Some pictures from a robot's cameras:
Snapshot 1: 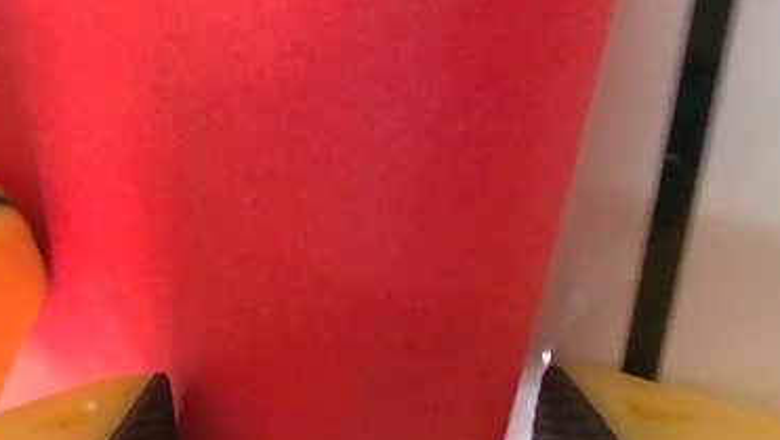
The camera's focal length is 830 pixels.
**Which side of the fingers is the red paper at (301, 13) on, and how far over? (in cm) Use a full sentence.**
Measured left/right from the fingertips, the red paper at (301, 13) sits 0.6 cm to the left.

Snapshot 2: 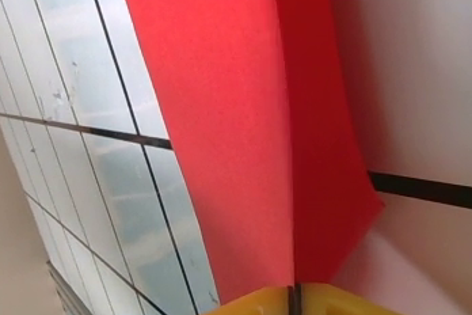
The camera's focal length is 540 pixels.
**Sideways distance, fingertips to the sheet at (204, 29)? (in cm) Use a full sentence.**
The left/right displacement of the sheet at (204, 29) relative to the tool tip is 2.1 cm to the left.

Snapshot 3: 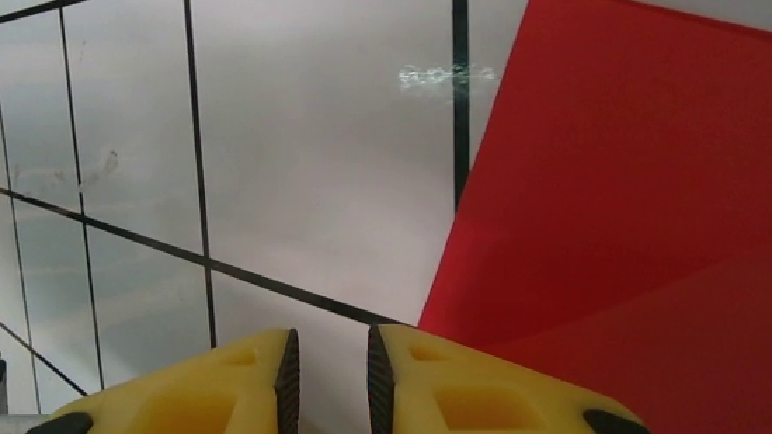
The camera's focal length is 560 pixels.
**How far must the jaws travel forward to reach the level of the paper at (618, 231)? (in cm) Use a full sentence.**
Depth-wise, along the approach, the paper at (618, 231) lies in front of the fingers by 1.5 cm.

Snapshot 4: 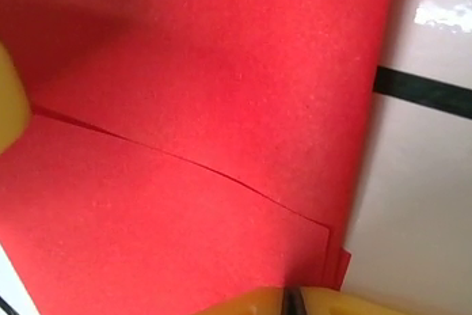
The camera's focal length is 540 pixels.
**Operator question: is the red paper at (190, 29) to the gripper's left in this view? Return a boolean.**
true

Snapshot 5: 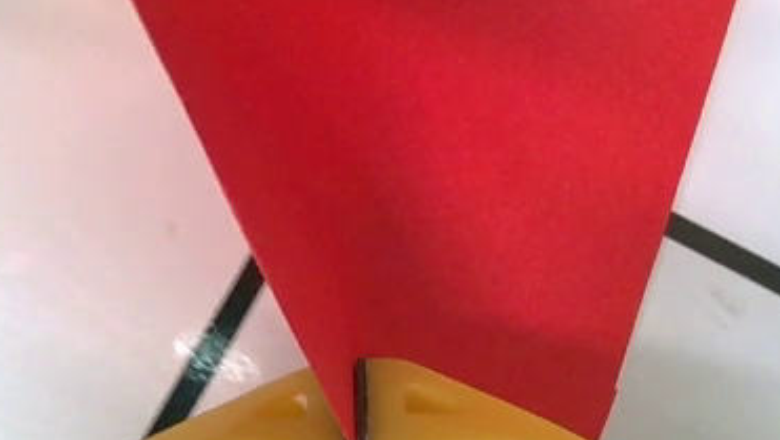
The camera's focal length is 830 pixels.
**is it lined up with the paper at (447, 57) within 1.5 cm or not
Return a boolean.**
false

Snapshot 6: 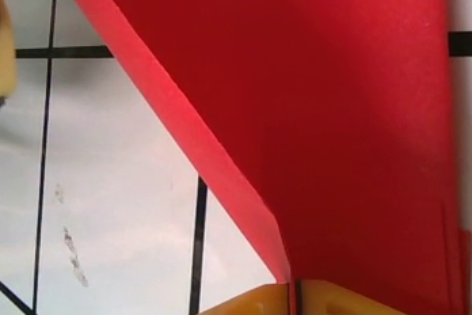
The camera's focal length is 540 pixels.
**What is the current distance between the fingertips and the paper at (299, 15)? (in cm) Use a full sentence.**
The gap between the jaw tips and the paper at (299, 15) is about 5.3 cm.

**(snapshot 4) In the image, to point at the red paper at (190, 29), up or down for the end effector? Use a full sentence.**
Per the wrist feed, pointing the jaws at the red paper at (190, 29) needs a move up.

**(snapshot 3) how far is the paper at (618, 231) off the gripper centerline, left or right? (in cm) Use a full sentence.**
The horizontal offset in the image from the tool tip to the paper at (618, 231) is 5.1 cm to the right.

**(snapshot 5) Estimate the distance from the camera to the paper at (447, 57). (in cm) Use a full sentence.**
From where the picture was taken, the paper at (447, 57) is about 12.5 cm away.

